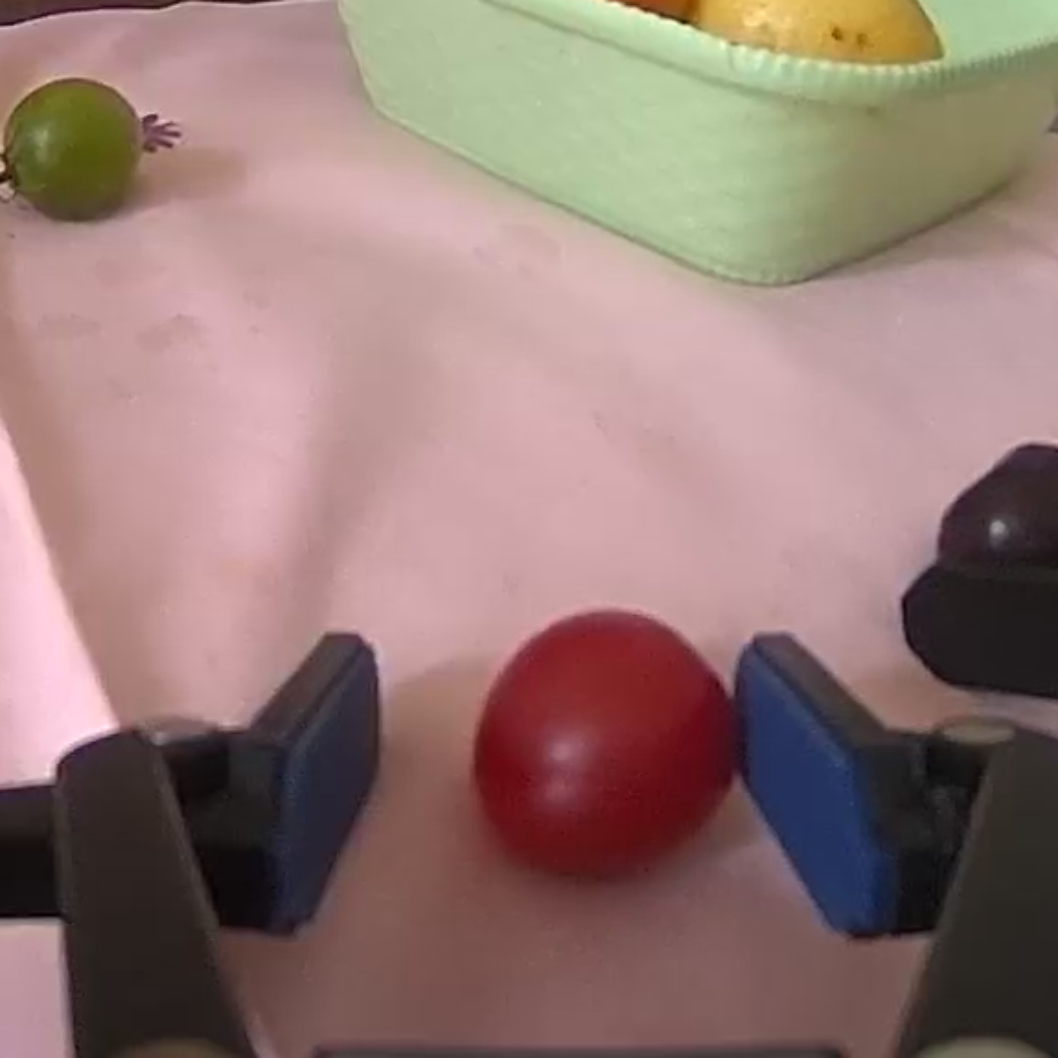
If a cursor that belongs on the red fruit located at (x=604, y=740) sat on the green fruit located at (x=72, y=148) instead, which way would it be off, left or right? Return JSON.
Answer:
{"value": "left"}
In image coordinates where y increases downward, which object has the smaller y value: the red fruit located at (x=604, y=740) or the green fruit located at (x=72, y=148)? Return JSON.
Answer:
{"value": "the green fruit"}
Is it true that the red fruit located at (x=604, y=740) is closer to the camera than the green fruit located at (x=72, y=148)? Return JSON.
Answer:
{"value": "yes"}
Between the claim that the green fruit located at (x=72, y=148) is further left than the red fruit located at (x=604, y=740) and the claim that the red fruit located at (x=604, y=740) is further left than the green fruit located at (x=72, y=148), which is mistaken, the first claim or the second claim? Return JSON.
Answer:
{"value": "the second claim"}
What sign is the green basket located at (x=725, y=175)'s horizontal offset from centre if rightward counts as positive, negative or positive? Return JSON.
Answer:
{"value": "positive"}
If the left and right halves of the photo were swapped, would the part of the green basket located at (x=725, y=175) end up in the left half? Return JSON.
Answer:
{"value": "yes"}
